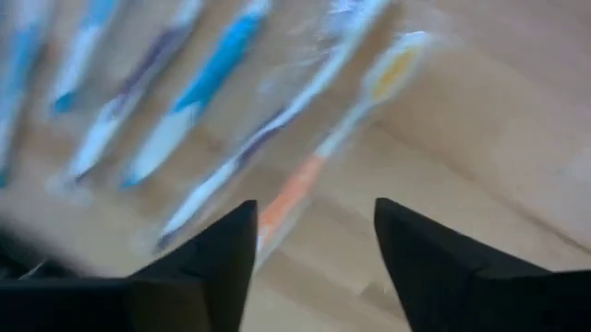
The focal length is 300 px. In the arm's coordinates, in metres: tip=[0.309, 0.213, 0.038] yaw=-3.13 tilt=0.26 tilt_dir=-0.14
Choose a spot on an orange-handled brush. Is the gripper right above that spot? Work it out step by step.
Orange-handled brush: pixel (305, 184)
Spot straight below the gripper: (339, 168)
Error right in the picture ≈ -0.018 m
Error up in the picture ≈ -0.010 m
Picture right, in the arm's axes = (cos(yaw), sin(yaw)) = (cos(-3.13), sin(-3.13)) = (-1.000, -0.012)
Picture up, in the arm's axes = (-sin(yaw), cos(yaw)) = (0.012, -1.000)
Move = error right · picture right + error up · picture up = -0.018 · (-1.000, -0.012) + (-0.010) · (0.012, -1.000) = (0.018, 0.010) m
New position = tip + move = (0.309, 0.213) + (0.018, 0.010) = (0.327, 0.223) m
Distance to move = √(0.018² + 0.010²) = 0.021 m
Lined up (within 0.02 m)? 0.021 ≥ 0.02, so no
